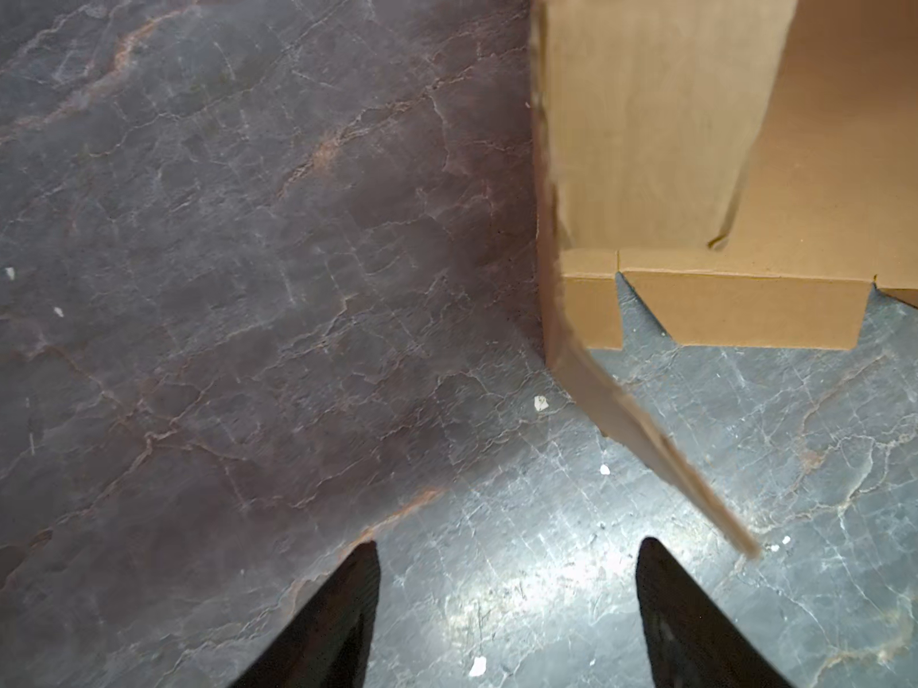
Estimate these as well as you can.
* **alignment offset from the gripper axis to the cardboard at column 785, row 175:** right 15.3cm, then up 6.9cm
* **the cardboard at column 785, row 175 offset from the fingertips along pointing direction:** 16.2cm
